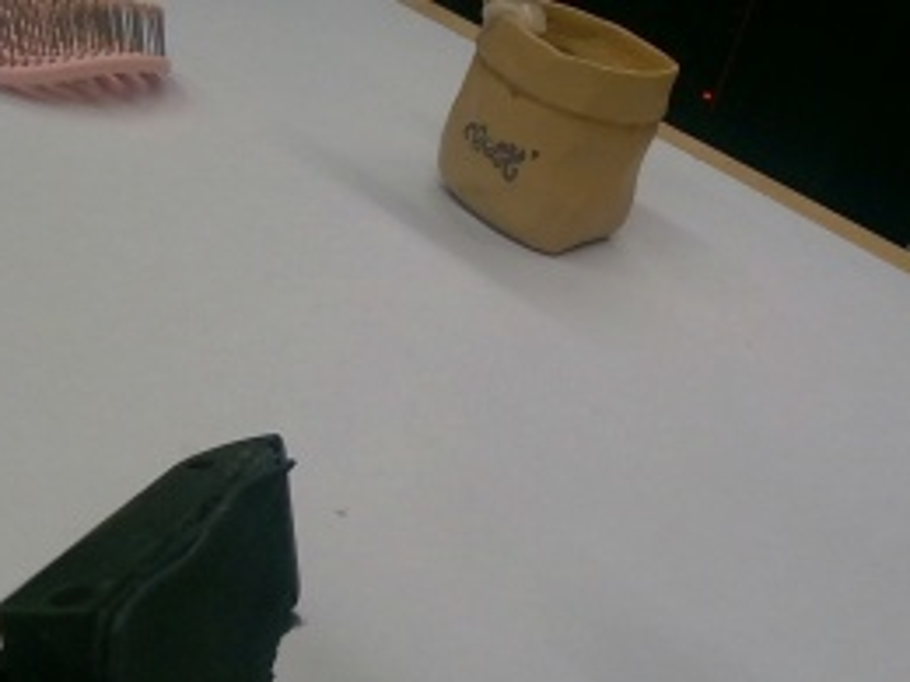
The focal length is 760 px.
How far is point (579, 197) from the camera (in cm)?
29.8
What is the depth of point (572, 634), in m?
0.176
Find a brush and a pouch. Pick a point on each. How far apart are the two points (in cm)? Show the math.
Brush: at (36, 43), depth ~ 31.0 cm
Pouch: at (554, 134), depth ~ 28.2 cm
Gap across the image ~ 21.8 cm
Depth gap = 31.0 - 28.2 = 2.8 cm
Total distance = sqrt(gap across the image**2 + depth gap**2) = sqrt(21.8**2 + 2.8**2) = 22.0 cm
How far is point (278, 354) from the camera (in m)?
0.222
